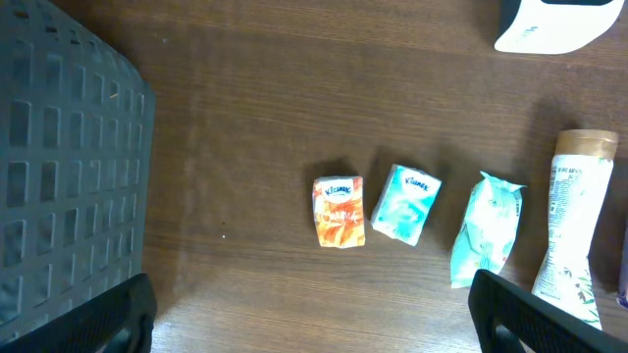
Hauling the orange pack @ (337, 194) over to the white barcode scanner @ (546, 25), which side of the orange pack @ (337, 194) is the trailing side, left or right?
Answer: left
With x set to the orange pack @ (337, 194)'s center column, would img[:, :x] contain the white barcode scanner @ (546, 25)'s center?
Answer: no
